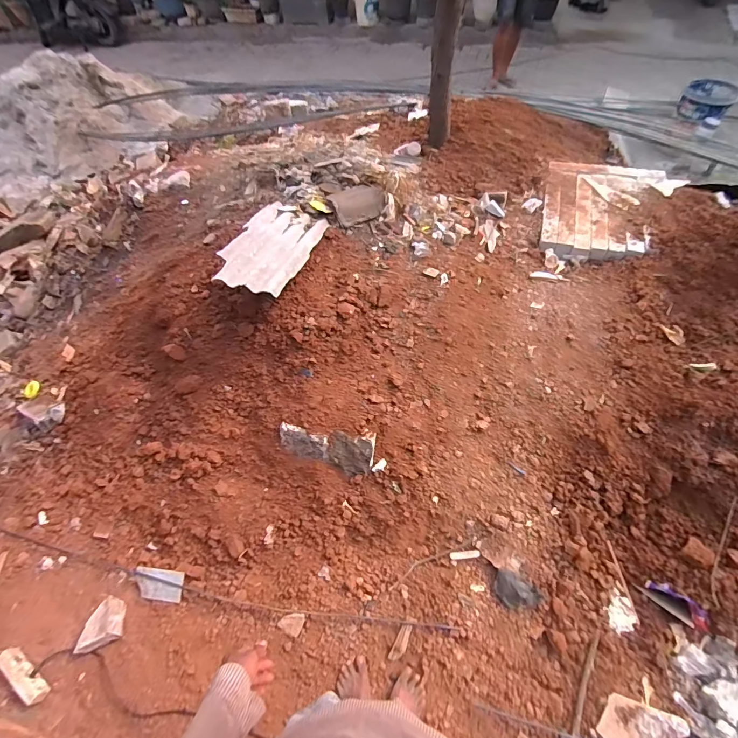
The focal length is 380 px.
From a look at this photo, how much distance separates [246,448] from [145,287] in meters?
0.952

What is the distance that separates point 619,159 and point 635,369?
156.8cm

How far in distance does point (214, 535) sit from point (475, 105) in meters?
2.430

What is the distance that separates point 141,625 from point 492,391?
1.537 meters

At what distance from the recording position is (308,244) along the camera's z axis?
1492 mm

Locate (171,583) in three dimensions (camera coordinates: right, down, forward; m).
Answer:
(-0.718, 0.777, 1.361)

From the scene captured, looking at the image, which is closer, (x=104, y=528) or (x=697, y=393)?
(x=697, y=393)

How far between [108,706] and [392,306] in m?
1.672

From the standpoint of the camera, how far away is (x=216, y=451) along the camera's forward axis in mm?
1470

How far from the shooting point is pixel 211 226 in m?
1.689

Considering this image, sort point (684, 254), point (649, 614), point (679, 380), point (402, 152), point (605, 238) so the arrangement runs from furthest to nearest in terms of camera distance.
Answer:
point (402, 152) → point (605, 238) → point (684, 254) → point (679, 380) → point (649, 614)

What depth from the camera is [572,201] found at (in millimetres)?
1883

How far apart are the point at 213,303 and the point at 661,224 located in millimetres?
2034

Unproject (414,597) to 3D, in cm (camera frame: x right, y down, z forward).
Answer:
(15.6, 78.0, 128.3)

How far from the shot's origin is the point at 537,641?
1.204 metres

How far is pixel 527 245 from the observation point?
181.0 centimetres

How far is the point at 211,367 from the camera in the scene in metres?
1.515

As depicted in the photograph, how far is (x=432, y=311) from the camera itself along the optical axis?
5.193 feet

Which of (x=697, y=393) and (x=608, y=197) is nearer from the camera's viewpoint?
(x=697, y=393)

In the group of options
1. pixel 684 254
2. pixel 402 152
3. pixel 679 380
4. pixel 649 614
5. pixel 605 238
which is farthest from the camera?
pixel 402 152

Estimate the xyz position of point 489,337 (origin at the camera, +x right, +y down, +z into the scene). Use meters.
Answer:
(0.504, -0.132, 1.572)

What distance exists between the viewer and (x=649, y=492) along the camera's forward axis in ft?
4.145

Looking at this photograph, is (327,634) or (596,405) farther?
(596,405)
